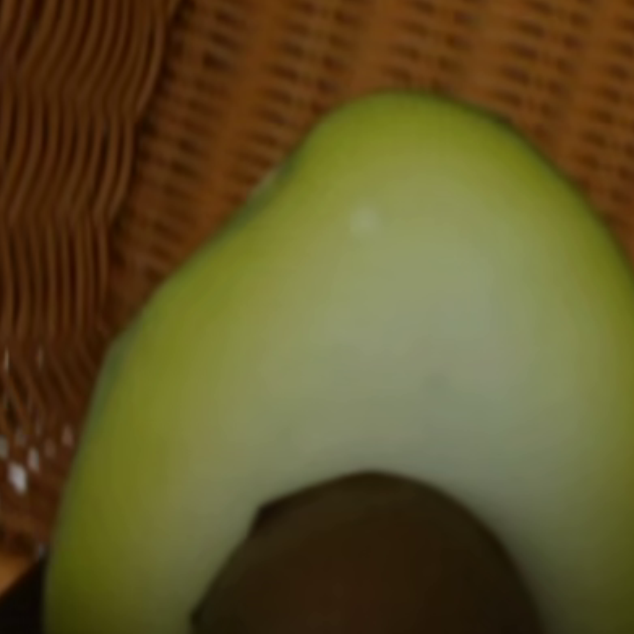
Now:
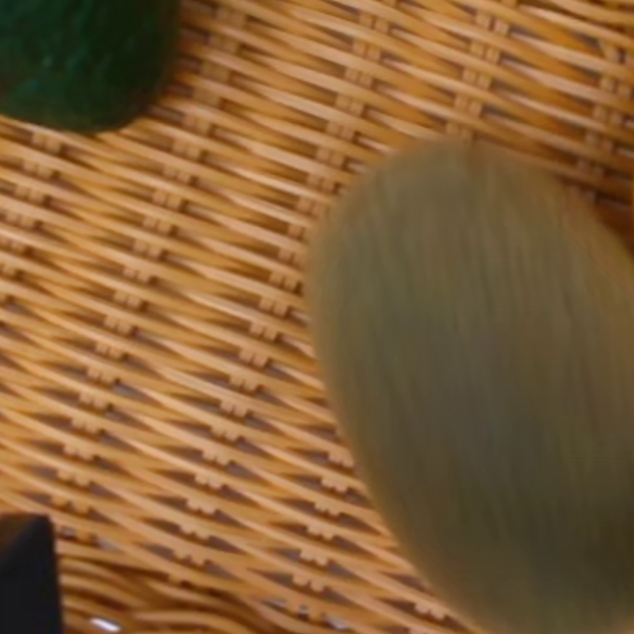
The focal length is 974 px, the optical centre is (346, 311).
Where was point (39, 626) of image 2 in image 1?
on the gripper
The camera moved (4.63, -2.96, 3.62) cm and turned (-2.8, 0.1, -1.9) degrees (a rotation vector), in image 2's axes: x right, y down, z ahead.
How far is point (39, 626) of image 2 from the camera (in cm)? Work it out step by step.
Match in image 1: it moves with the camera, so can't triangulate
Estimated depth ≈ 11.2 cm
